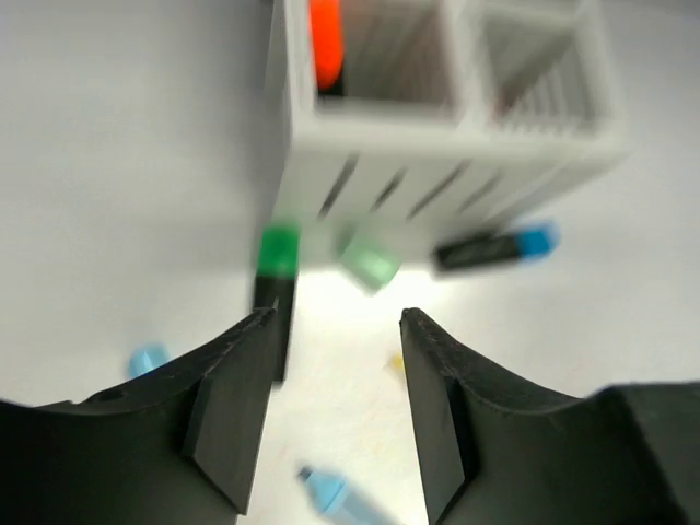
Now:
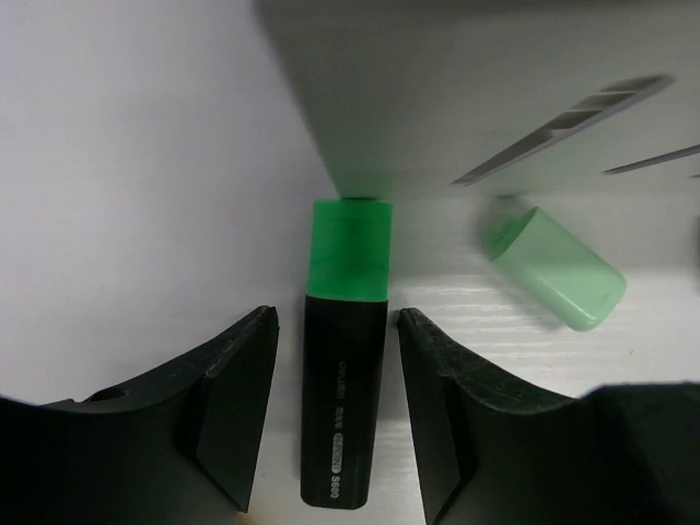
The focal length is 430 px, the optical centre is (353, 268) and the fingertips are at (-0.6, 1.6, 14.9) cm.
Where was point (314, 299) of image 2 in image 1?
[261, 277]
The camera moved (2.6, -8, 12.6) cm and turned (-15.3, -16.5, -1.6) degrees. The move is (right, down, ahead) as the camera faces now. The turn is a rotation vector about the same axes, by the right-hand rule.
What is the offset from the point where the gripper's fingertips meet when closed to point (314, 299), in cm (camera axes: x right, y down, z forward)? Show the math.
Same point in image 1: (261, 277)
Lens distortion: small
With the camera's turn undone = (261, 277) rotated by (15.3, 16.5, 1.6) degrees = (388, 159)
Parallax in y = 159 - 299 = -140 px
Pixels from centre = 159 - 268 = -109 px
Depth = (focal length · move down - pixels from centre · move ahead) / parallax = (430 · (-8) - (-109) · 12.6) / (-140) = (-3440 - (-1373.4)) / (-140) = -2066.6 / (-140) = 14.8 cm
Right of the camera = (x - centre x) · depth / focal length = (314 - 353) · 14.8 / 430 = -1.3 cm
Down from the camera = (y - centre y) · depth / focal length = (299 - 268) · 14.8 / 430 = 1.1 cm
From the fingertips = (right, down, depth) - fingertips = (-1.3, 1.1, 14.8) - (-0.6, 1.6, 14.9) = (-0.7, -0.5, -0.1) cm
Would closing now pinch that exact spot? yes
